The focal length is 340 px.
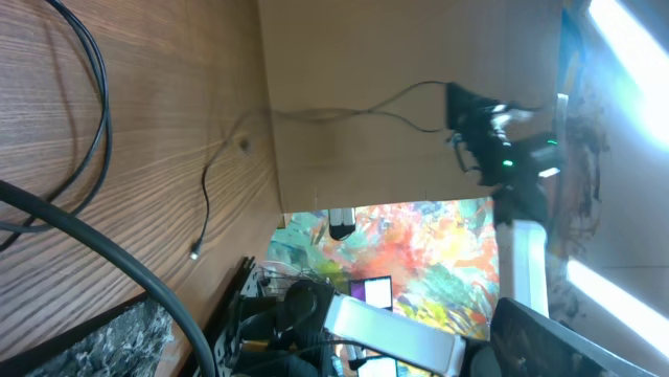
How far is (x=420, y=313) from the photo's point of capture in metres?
2.682

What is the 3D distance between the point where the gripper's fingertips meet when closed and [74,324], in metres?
0.244

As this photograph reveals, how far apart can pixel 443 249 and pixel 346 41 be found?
2033mm

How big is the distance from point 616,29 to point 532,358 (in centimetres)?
235.3

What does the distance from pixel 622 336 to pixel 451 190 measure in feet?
7.201

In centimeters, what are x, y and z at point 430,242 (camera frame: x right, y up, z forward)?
(71.1, -39.8, 254.3)

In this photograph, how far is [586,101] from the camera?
221.7 cm

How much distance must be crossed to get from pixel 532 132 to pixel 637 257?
2.310m

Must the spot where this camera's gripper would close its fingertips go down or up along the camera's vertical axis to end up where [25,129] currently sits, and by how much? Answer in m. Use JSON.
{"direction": "up", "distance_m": 0.072}

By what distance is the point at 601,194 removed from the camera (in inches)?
92.80

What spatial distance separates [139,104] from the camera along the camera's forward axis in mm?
337

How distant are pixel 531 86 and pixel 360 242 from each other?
1826mm

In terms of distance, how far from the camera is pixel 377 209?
2506 mm

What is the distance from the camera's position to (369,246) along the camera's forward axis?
2570 millimetres

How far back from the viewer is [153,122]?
0.358 metres

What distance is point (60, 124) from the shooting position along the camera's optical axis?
23.9 cm

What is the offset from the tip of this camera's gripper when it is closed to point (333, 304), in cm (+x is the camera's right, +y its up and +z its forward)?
(-0.1, -13.2, 39.3)

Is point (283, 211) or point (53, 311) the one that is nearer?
point (53, 311)

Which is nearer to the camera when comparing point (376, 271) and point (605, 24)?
point (605, 24)

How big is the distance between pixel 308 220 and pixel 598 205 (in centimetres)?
207.8

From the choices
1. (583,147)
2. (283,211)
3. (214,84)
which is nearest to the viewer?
(214,84)

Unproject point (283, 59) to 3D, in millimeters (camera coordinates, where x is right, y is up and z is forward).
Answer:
(-136, 344, 896)

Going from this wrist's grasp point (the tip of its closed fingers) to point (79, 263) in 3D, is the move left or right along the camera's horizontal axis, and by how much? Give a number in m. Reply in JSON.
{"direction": "left", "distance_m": 0.188}

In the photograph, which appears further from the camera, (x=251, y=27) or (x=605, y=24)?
(x=605, y=24)

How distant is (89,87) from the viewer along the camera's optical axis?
27.0 cm

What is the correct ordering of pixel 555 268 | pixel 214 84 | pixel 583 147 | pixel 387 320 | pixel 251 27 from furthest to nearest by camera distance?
1. pixel 555 268
2. pixel 583 147
3. pixel 251 27
4. pixel 214 84
5. pixel 387 320

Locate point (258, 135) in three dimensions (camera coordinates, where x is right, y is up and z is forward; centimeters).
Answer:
(-17.8, 12.5, 79.0)
